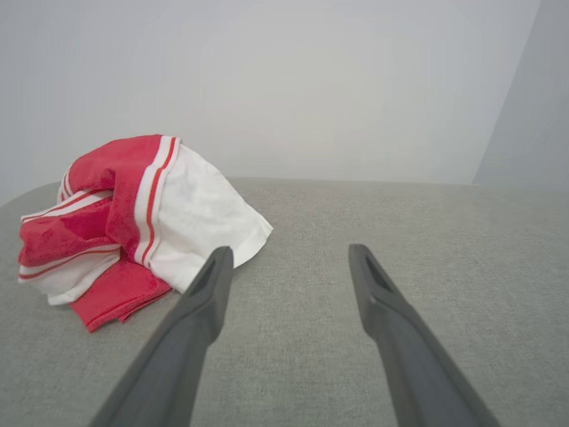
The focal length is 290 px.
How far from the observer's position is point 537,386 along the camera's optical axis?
0.193 m

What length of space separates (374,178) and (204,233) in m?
0.549

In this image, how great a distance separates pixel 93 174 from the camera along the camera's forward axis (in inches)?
8.94

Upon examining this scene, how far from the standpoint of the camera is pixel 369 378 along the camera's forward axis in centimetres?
19.8

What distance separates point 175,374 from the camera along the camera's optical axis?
64mm

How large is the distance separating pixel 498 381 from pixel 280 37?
1.931ft

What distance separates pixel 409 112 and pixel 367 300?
25.46 inches

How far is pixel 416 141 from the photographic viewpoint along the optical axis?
657 millimetres

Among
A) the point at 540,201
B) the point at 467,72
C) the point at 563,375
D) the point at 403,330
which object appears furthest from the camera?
the point at 467,72

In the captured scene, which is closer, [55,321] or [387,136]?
[55,321]

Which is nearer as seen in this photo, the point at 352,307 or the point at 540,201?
the point at 352,307

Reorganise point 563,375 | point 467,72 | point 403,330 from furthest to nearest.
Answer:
point 467,72 > point 563,375 > point 403,330

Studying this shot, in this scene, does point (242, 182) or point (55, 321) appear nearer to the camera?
point (55, 321)

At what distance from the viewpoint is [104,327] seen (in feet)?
0.743

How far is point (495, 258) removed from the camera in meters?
0.293

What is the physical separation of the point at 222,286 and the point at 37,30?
0.698 m

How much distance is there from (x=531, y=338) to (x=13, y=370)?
38.5cm

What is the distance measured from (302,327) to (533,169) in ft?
2.692

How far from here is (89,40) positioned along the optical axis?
52.3 cm

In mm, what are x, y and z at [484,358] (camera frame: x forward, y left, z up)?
(208, -147, -107)

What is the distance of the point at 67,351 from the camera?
0.211 m

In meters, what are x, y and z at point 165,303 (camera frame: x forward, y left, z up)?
(0.243, 0.098, -0.074)

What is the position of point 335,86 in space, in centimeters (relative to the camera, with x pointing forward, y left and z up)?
(58.8, -10.5, 26.3)
